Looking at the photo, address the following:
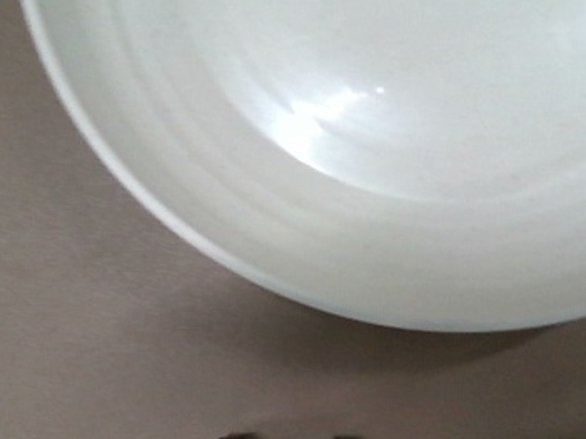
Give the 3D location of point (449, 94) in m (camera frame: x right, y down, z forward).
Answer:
(0.039, -0.031, 0.160)

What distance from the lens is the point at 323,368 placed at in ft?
0.52

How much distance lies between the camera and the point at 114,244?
0.17m

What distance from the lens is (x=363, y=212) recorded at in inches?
6.07

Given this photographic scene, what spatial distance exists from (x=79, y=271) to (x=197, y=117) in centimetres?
5.0

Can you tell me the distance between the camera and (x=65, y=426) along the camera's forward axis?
0.533 feet

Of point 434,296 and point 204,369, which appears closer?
point 434,296

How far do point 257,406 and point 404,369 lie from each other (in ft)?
0.12

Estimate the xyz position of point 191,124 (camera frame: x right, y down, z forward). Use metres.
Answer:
(-0.023, -0.022, 0.151)

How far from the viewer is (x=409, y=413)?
157mm

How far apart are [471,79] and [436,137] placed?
1.7cm

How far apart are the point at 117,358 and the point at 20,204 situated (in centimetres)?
4.6

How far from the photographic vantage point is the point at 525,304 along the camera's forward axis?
136mm

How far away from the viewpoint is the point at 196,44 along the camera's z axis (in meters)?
0.16

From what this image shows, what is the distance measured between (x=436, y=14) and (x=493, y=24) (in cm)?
1.5

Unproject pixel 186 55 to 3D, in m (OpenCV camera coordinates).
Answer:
(-0.025, -0.039, 0.156)

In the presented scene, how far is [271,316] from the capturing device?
16.2cm

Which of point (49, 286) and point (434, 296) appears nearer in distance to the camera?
point (434, 296)

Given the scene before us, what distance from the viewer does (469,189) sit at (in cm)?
15.7

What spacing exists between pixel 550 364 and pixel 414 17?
0.306 ft
